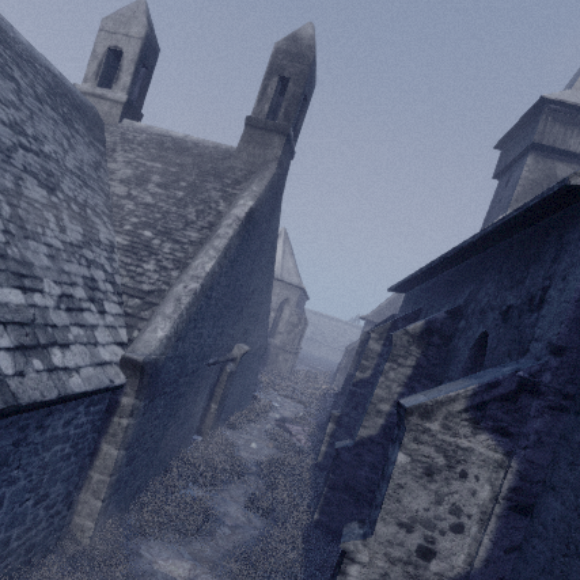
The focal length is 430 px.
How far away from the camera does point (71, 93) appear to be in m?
12.2

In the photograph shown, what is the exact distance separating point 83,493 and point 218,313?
503 cm

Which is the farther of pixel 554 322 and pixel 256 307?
pixel 256 307

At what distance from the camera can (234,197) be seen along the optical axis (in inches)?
449

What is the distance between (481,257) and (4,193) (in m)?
8.80

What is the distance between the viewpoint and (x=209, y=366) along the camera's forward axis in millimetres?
11433

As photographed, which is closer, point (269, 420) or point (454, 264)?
point (454, 264)

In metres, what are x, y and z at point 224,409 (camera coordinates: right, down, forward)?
(-2.47, 4.43, 15.52)

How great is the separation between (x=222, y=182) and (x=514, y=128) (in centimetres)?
1446

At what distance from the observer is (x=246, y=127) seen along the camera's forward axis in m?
13.0

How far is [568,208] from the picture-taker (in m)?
6.37

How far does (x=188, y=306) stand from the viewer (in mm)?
7782

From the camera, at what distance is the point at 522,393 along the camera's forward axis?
17.4ft

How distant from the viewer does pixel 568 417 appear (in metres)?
5.15

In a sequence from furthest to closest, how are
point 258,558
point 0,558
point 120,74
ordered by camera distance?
point 120,74, point 258,558, point 0,558

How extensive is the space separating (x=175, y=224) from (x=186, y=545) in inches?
266

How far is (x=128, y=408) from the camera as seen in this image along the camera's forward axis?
634 cm

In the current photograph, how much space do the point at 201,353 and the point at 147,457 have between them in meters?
2.74

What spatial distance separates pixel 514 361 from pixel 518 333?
0.63m

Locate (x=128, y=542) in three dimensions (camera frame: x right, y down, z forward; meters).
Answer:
(-2.80, 4.36, 6.90)

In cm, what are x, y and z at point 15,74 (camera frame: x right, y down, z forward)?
(-569, -443, 879)

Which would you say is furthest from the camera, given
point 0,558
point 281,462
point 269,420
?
point 269,420

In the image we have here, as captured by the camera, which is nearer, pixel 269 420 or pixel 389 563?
pixel 389 563
